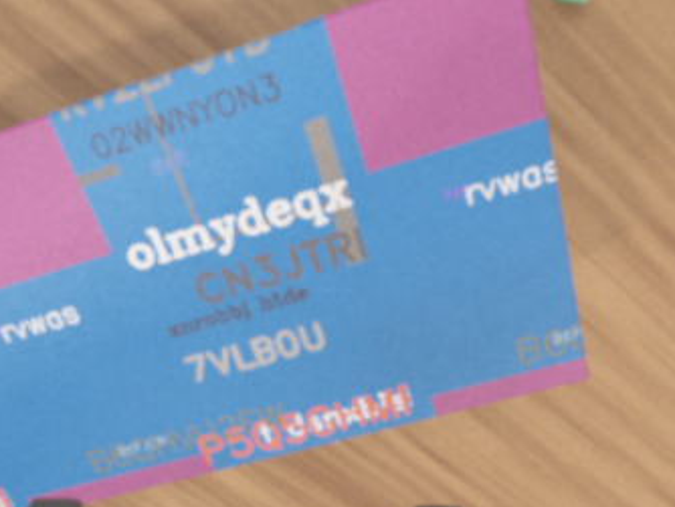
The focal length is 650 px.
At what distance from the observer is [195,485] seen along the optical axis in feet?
0.837

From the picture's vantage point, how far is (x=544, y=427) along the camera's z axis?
245 mm

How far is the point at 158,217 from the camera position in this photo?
153mm

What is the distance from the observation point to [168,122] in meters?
0.147

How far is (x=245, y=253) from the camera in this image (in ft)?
0.511

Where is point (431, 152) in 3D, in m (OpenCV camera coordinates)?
(0.021, -0.022, 0.148)

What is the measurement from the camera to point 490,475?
0.829ft

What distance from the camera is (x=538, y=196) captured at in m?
0.151

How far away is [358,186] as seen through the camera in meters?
0.151

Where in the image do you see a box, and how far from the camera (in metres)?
(231, 253), 0.156 metres

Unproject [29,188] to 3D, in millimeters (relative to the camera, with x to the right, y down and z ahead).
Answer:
(-71, -15, 151)

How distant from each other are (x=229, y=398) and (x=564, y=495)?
6.31 inches
